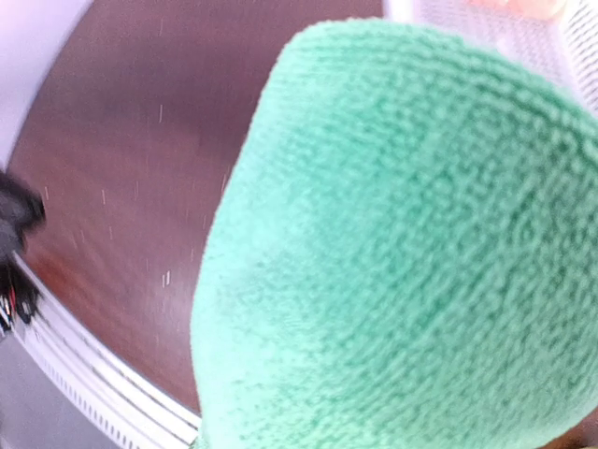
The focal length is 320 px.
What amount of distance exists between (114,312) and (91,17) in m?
0.553

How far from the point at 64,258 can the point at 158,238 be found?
0.178 metres

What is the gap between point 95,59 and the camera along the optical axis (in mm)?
401

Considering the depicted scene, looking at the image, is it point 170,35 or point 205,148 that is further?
point 170,35

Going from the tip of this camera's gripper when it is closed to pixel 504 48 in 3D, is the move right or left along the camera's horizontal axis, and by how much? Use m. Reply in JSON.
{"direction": "right", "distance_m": 0.238}

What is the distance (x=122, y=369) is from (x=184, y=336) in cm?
11.1

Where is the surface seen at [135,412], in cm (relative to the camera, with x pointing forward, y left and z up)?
(30.3, 20.6, -23.4)

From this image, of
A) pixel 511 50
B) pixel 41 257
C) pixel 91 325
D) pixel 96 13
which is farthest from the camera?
pixel 96 13

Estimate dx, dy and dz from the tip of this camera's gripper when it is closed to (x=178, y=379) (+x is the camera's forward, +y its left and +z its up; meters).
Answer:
(0.210, 0.139, -0.118)

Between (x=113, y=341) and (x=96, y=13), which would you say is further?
(x=96, y=13)

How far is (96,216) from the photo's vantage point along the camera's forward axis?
0.351 m

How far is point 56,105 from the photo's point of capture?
1.332ft

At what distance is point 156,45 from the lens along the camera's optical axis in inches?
14.73

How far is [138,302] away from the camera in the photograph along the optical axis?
1.059 ft

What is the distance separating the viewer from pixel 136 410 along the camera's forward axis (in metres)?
0.304

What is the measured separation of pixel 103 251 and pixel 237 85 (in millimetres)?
261

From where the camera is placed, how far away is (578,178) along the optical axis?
3.5 centimetres

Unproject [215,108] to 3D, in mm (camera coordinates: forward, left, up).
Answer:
(337, 101, 129)

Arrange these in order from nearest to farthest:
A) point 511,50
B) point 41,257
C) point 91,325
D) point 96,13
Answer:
point 511,50 → point 91,325 → point 41,257 → point 96,13

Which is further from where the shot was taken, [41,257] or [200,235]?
[41,257]

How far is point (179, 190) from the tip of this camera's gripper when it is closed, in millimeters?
290

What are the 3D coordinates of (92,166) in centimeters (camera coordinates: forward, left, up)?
(36.4, 29.0, 7.6)

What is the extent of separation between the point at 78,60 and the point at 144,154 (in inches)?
11.82

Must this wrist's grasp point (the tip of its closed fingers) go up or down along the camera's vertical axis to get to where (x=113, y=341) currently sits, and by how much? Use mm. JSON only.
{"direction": "down", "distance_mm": 92}

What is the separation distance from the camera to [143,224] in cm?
33.4

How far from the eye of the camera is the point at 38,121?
0.413 meters

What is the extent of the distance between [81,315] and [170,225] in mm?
192
